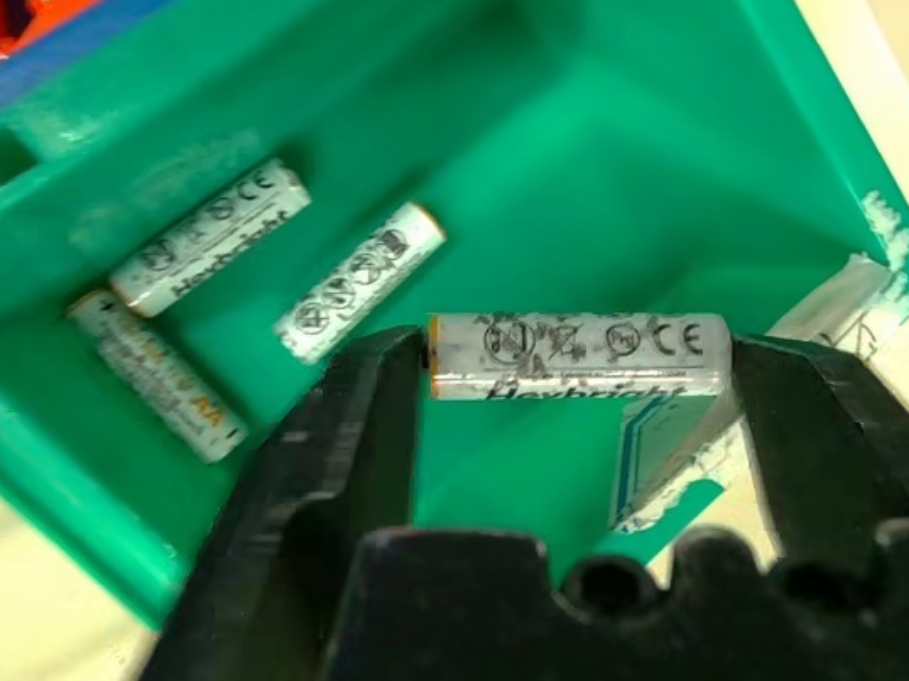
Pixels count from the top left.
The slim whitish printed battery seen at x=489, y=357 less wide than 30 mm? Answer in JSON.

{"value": true}

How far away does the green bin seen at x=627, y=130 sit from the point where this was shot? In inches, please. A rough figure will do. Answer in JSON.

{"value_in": 7}

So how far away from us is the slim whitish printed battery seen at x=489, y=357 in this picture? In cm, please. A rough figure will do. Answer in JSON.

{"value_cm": 11}

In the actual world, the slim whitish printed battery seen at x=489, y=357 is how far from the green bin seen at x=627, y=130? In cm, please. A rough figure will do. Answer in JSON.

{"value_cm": 10}

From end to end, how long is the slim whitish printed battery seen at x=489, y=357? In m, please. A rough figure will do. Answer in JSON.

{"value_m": 0.05}

